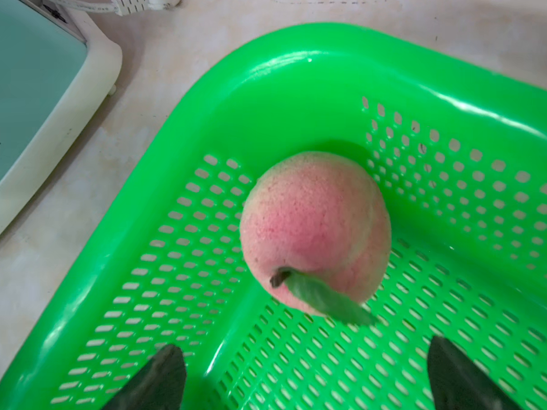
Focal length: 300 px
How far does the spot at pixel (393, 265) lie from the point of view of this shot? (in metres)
0.171 metres

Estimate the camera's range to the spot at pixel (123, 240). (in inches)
5.6 inches

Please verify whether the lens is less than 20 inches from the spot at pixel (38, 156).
yes

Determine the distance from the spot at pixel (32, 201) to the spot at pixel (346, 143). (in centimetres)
35.0 centimetres

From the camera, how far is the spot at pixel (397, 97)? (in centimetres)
10.1 centimetres

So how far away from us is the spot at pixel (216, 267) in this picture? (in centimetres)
18.0 centimetres

